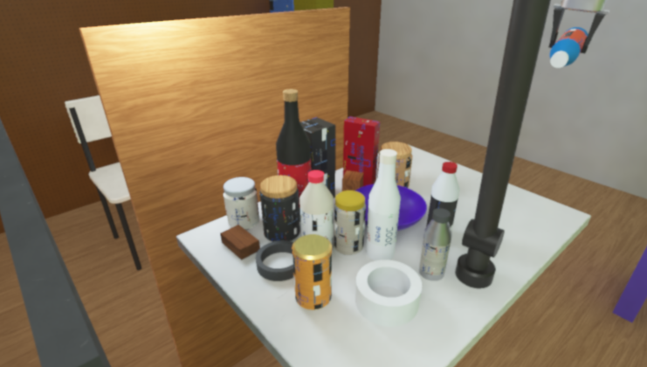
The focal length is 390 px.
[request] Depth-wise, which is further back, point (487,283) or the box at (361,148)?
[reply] the box at (361,148)
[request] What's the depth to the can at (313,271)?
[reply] roughly 24.8 inches
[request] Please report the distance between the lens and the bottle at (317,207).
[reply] roughly 29.1 inches
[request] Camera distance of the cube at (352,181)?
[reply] roughly 39.1 inches
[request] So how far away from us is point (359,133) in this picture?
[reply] roughly 38.8 inches
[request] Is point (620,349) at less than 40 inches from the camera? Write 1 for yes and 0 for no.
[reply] 0
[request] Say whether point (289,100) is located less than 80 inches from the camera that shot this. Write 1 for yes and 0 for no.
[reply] 1
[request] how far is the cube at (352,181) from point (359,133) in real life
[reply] roughly 4.9 inches
